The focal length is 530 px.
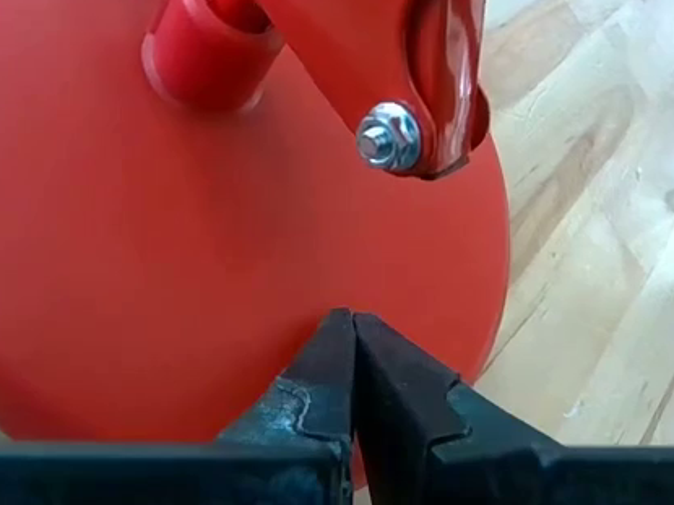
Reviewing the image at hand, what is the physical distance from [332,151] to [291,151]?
11mm

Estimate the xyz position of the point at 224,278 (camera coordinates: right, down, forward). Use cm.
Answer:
(-2.4, 0.5, 11.0)

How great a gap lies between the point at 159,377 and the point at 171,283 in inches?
0.73

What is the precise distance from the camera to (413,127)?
0.245 ft

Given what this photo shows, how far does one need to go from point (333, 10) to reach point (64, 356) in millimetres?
75

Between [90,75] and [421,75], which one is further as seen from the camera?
[90,75]

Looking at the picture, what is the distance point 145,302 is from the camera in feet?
0.333

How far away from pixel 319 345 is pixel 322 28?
0.162 ft

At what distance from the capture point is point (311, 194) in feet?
0.409

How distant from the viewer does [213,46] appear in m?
0.096

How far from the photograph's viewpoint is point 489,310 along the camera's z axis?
5.61 inches

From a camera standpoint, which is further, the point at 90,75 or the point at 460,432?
the point at 90,75

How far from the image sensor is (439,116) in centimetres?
7.6

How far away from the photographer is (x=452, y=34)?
0.072 m

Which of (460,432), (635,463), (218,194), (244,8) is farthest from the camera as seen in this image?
(218,194)

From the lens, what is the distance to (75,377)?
3.66 inches

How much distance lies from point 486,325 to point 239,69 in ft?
0.293

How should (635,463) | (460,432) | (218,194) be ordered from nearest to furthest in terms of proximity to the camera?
(635,463), (460,432), (218,194)

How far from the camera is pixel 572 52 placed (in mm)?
255

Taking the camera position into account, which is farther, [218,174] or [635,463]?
[218,174]

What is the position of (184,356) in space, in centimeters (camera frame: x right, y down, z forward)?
(-3.0, 2.0, 10.2)

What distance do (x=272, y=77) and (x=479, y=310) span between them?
80 mm

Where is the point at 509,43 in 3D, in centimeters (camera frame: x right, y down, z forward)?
(7.5, -9.2, 23.4)
